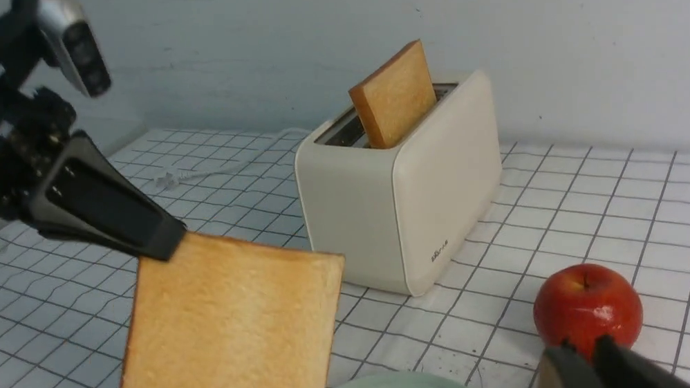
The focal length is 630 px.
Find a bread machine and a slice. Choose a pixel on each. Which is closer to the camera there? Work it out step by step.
Bread machine: pixel (396, 200), depth ≈ 53.0 cm
Slice: pixel (230, 337), depth ≈ 35.0 cm
Compare the depths: 35.0 < 53.0
Closer: slice
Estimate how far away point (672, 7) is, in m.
0.668
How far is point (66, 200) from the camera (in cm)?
31.8
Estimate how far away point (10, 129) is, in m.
0.286
